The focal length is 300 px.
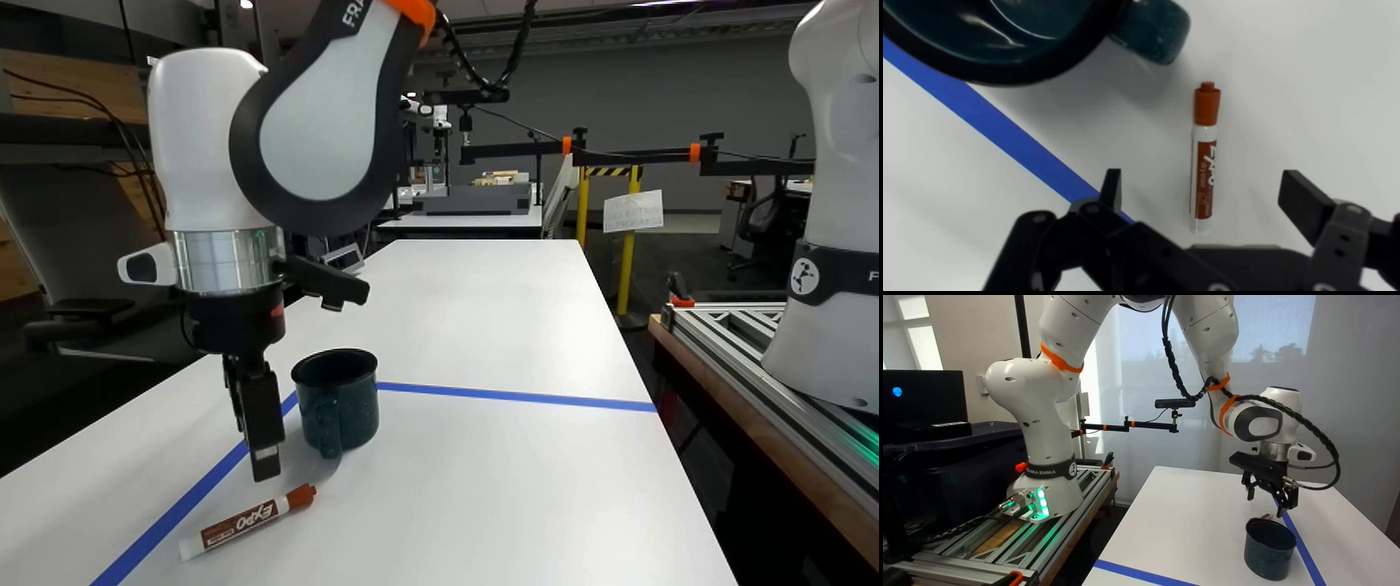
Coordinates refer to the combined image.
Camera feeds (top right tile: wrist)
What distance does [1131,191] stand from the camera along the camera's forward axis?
23.6 cm

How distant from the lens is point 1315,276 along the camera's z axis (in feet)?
0.24

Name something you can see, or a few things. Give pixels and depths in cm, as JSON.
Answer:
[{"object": "marker", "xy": [1204, 169], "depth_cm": 21.4}]

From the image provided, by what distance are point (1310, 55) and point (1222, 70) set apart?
5.8 centimetres

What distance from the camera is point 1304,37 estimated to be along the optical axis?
19.5cm

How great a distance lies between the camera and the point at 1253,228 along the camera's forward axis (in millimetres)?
251

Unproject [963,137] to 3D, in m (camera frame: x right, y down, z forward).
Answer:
(-0.132, -0.007, 0.217)

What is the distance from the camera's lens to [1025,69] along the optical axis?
11.5 cm

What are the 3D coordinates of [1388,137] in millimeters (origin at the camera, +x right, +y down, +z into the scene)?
(184, -7, 222)

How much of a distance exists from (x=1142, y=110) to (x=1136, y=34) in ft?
0.29

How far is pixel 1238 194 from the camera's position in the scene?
0.24 metres

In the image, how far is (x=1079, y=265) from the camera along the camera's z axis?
117 millimetres

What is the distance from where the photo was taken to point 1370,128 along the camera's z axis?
0.22 meters

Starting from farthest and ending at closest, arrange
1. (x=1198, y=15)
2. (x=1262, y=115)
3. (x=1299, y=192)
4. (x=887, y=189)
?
(x=887, y=189) > (x=1262, y=115) > (x=1198, y=15) > (x=1299, y=192)

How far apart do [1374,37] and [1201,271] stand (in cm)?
21.0

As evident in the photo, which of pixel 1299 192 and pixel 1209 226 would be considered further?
pixel 1209 226

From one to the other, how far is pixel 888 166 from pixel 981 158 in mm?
73

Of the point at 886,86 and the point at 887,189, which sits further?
the point at 887,189
